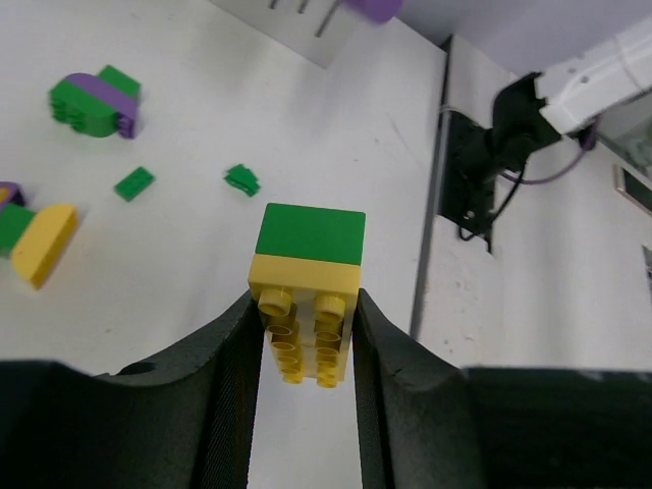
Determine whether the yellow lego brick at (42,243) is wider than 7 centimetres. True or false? false
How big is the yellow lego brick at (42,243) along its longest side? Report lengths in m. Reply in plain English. End to end, the yellow lego brick at (42,243) spans about 0.061 metres.
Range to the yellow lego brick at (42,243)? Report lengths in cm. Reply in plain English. The z-distance from the camera to the yellow lego brick at (42,243) is 28.3 centimetres.
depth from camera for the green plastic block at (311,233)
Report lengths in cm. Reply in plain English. The green plastic block at (311,233) has a depth from the camera of 12.1 centimetres.
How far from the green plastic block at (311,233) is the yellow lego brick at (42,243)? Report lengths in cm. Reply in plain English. Measured in 3D, the distance from the yellow lego brick at (42,243) to the green plastic block at (311,233) is 25.7 centimetres.
